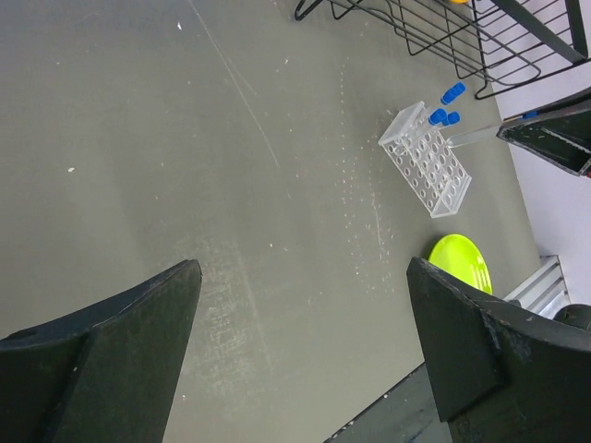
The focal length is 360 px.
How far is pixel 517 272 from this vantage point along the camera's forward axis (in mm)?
609

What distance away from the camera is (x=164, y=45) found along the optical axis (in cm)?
30.4

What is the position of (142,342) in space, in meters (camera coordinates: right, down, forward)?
(-0.043, 0.033, 0.097)

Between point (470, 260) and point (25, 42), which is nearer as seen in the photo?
point (25, 42)

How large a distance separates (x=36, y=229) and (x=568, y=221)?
2.665 feet

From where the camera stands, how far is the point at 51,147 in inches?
9.65

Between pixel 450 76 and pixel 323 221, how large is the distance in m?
0.379

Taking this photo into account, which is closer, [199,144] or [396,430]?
[199,144]

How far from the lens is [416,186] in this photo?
1.552 ft

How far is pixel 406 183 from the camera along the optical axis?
0.468 metres

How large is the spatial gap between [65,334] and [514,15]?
0.486 meters

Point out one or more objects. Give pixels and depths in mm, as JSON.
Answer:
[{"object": "desk", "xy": [138, 138], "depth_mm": 281}]

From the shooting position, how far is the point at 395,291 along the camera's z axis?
1.393 ft

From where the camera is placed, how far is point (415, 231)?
1.520ft

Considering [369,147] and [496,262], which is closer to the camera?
[369,147]

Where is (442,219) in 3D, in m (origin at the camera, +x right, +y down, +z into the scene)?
(0.199, -0.004, 0.503)

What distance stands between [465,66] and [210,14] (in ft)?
1.534

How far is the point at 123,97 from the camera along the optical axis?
10.96 inches
